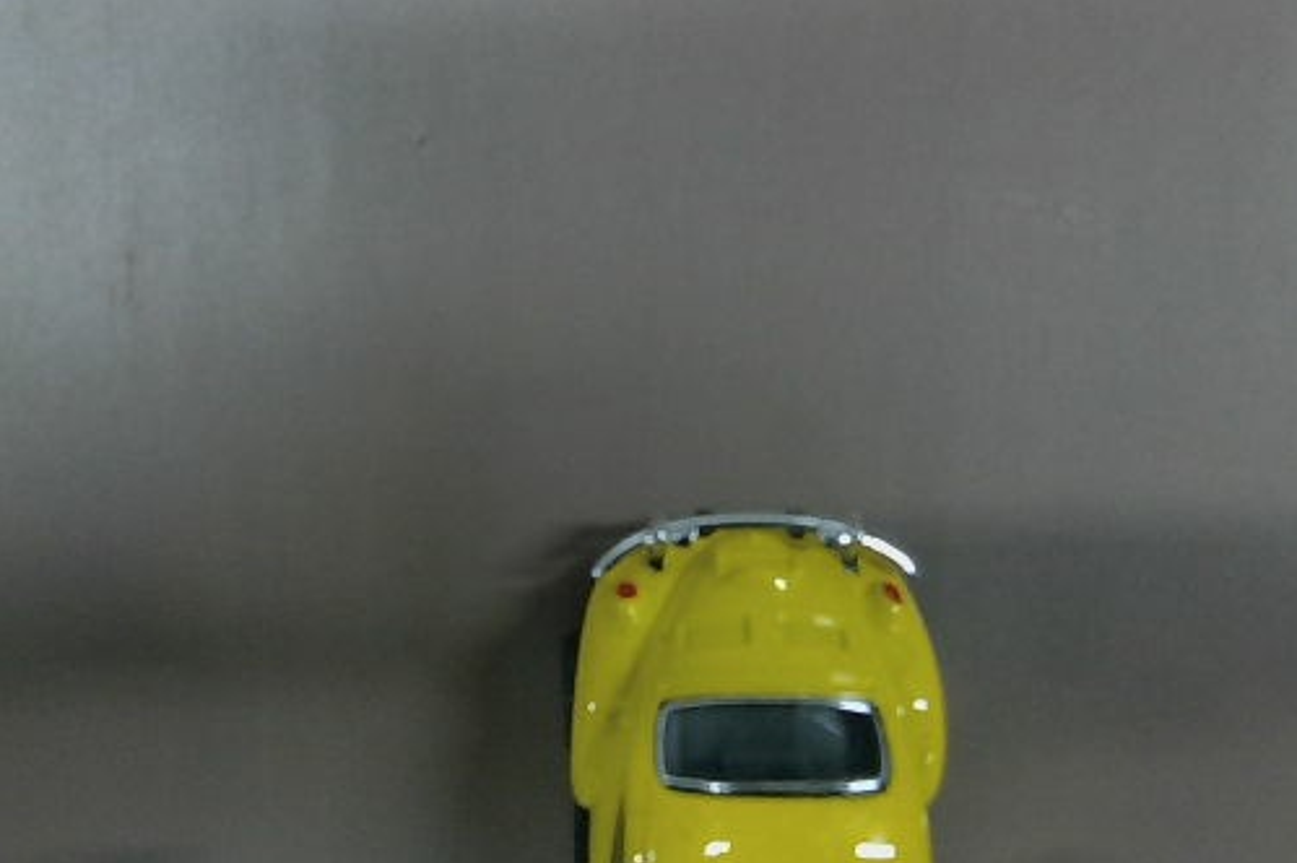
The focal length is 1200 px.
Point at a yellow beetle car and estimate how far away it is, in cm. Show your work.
Position in the image: (757, 726)
Edge pixels: (580, 814), (926, 814)
Apparent size = 926 - 580 = 346 px
Physical size ≈ 3.9 cm
Distance from the camera = focal length · physical size / apparent size = 1200 · 3.9 / 346 = 13.5 cm
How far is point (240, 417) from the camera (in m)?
0.165
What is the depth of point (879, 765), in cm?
13.1
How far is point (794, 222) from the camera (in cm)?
16.0
